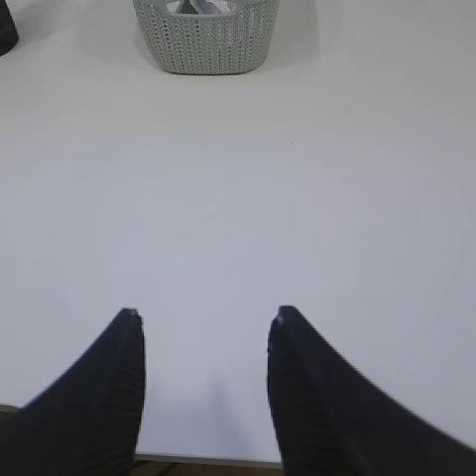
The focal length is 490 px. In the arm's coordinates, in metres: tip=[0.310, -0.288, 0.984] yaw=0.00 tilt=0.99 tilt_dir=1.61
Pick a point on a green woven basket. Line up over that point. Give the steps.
Green woven basket: at (207, 35)
Where the gripper would land: (220, 445)
Gap right in the picture ≈ -0.002 m
Gap up in the picture ≈ 0.369 m
Picture right, in the arm's axes = (cos(yaw), sin(yaw)) = (cos(0.00), sin(0.00)) = (1.000, 0.000)
Picture up, in the arm's axes = (-sin(yaw), cos(yaw)) = (0.000, 1.000)
Move = gap right × picture right + gap up × picture up = -0.002 × (1.000, 0.000) + 0.369 × (0.000, 1.000) = (-0.002, 0.369) m
Goal = tip + move = (0.310, -0.288) + (-0.002, 0.369) = (0.308, 0.081) m
Length of the move = √((-0.002)² + 0.369²) = 0.369 m
Lined up to begin with (within 0.02 m)? 0.369 ≥ 0.02, so no
